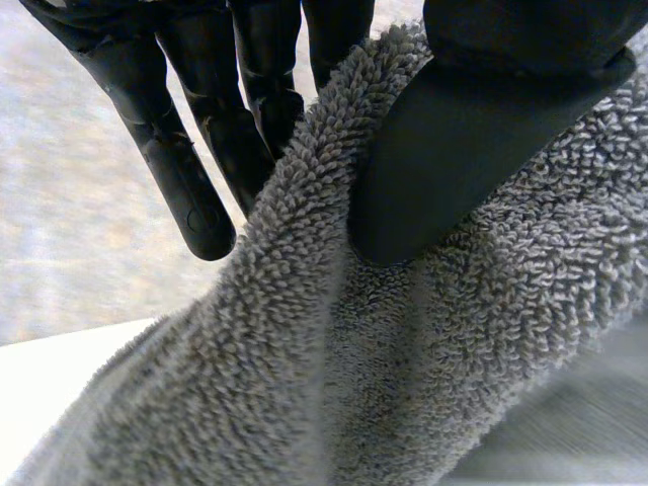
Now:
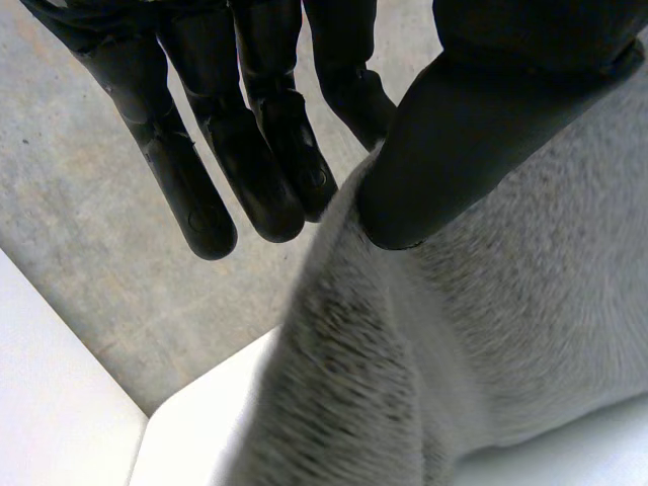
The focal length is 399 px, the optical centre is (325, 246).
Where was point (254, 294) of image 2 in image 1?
[136, 278]
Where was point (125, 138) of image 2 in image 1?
[74, 78]
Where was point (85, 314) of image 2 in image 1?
out of view
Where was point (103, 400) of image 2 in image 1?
out of view
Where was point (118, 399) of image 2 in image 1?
out of view
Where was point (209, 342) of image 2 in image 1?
[66, 307]
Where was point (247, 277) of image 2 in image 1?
[135, 259]
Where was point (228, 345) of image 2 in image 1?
[85, 319]
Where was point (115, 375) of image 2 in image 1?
out of view
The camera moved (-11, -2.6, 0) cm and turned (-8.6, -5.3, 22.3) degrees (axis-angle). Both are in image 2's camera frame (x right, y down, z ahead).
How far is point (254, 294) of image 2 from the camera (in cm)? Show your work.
In image 1: (136, 278)
Lens distortion: small
Without the rotation = (136, 278) rotated by (8.6, 5.3, -22.3) degrees = (194, 278)
Parallax in x = 194 - 254 = -60 px
Pixels from centre = 194 - 325 = -131 px
Depth = (focal length * move right - pixels from centre * move ahead) / parallax = (399 * (-11) - (-131) * 0) / (-60) = (-4389 - 0) / (-60) = -4389 / (-60) = 73.2 cm
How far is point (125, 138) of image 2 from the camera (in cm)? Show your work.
In image 1: (74, 78)
Lens distortion: small
Without the rotation = (74, 78) rotated by (8.6, 5.3, -22.3) degrees = (55, 121)
Parallax in x = 55 - 125 = -70 px
Pixels from centre = 55 - 325 = -270 px
Depth = (focal length * move right - pixels from centre * move ahead) / parallax = (399 * (-11) - (-270) * 0) / (-70) = (-4389 - 0) / (-70) = -4389 / (-70) = 62.7 cm
